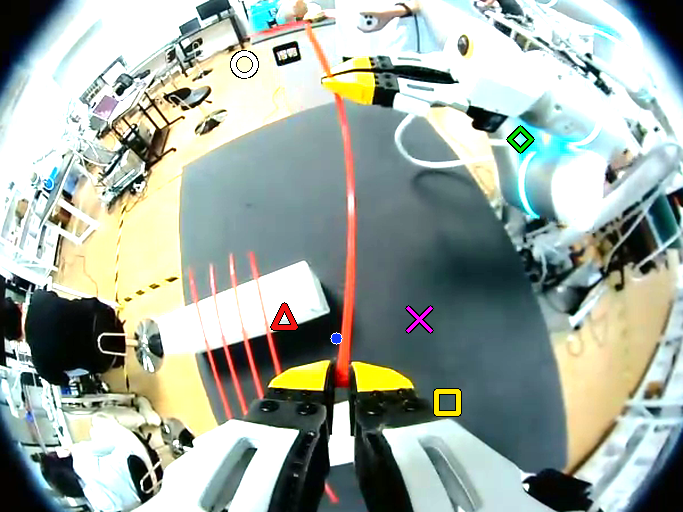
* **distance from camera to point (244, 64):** 230.0 centimeters
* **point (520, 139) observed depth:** 19.9 centimeters
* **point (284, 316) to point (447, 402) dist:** 31.2 centimeters
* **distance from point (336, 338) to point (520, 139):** 40.0 centimeters
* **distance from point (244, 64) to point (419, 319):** 363.0 centimeters
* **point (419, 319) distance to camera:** 38.6 centimeters
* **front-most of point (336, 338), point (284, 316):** point (284, 316)
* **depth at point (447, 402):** 33.1 centimeters
